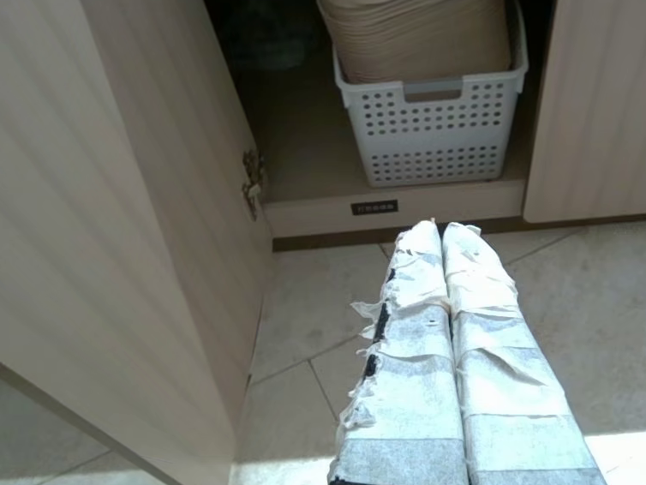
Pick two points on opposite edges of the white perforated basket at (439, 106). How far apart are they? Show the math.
Real span ≈ 25.0 cm
Opposite edges: (354, 134), (523, 79)
Apparent span = √((523 - 354)² + (134 - 79)²) = 178 px
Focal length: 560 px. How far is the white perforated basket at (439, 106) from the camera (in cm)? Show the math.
Distance = focal length × real span / apparent span = 560 × 25.0 / 178 = 78.7 cm
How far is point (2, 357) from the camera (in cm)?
35.5
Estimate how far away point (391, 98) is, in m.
0.768
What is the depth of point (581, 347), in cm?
81.1
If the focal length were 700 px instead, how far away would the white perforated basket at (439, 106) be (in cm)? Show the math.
Distance = focal length × real span / apparent span = 700 × 25.0 / 178 = 98.3 cm
